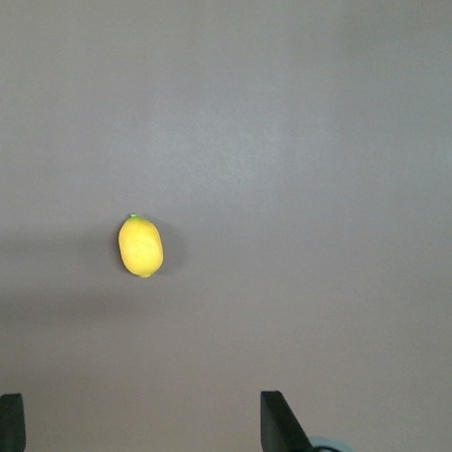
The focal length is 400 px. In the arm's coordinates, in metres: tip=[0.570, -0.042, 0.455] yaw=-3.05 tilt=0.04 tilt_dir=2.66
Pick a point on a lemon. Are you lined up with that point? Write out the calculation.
Lemon: pixel (140, 244)
Spot straight below the gripper: (149, 255)
Gap right in the picture ≈ -0.012 m
Gap up in the picture ≈ 0.015 m
Picture right, in the arm's axes = (cos(yaw), sin(yaw)) = (cos(-3.05), sin(-3.05)) = (-0.996, -0.091)
Picture up, in the arm's axes = (-sin(yaw), cos(yaw)) = (0.091, -0.996)
Move = gap right × picture right + gap up × picture up = -0.012 × (-0.996, -0.091) + 0.015 × (0.091, -0.996) = (0.013, -0.014) m
Target = tip + move = (0.570, -0.042) + (0.013, -0.014) = (0.583, -0.056) m
Length of the move = √(0.013² + (-0.014)²) = 0.019 m
Lined up (within 0.02 m)? 0.019 < 0.02, so yes
